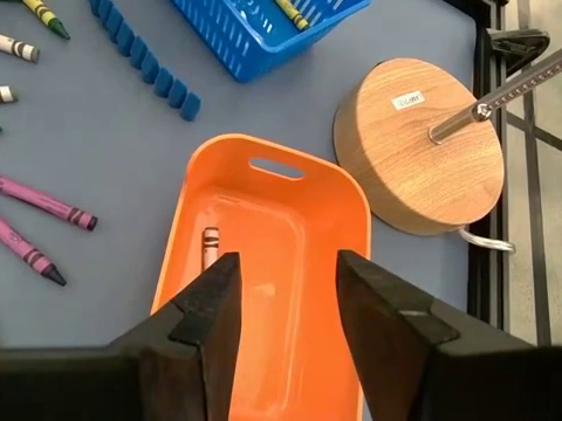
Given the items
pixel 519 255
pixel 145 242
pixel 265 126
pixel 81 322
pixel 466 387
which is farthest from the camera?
pixel 519 255

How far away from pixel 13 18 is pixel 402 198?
27.9 cm

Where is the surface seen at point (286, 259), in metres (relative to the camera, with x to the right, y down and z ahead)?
(0.003, 0.031, 0.250)

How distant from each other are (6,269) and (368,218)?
0.194 meters

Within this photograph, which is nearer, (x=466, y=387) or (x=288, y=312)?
(x=466, y=387)

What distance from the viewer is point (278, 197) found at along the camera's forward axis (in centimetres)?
24.7

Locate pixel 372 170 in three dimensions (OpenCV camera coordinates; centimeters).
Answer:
(6.2, -2.8, 26.7)

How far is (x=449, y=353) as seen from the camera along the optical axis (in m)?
0.059

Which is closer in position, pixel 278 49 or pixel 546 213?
pixel 278 49

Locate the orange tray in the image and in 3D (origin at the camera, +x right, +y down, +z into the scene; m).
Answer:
(268,269), at (-0.008, 0.038, 0.243)

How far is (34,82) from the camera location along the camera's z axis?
220 millimetres

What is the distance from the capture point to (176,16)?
0.277 m

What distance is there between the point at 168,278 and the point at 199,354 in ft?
0.508

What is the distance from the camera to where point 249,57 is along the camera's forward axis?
0.248 m

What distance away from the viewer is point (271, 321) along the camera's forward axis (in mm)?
234

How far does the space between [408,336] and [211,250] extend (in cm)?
17.0

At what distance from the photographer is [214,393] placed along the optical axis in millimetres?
69

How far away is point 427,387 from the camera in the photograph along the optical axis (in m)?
0.064
